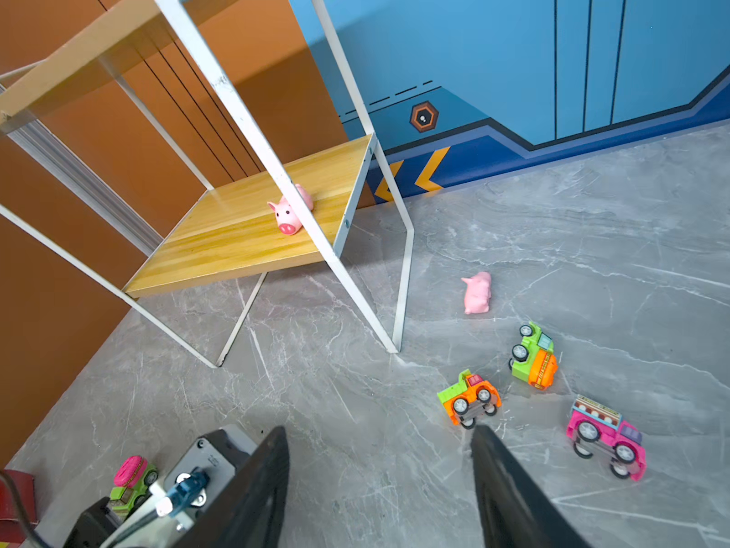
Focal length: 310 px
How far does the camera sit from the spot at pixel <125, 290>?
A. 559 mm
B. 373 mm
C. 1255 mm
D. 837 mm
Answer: B
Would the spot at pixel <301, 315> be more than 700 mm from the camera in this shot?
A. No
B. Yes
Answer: A
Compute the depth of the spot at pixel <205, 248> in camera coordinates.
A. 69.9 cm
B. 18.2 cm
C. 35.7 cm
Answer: C
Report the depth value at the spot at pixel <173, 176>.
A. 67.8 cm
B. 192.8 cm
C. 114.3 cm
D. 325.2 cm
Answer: A
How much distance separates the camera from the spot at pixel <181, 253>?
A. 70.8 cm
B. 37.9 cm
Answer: B
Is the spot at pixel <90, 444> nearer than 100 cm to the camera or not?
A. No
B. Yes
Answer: B
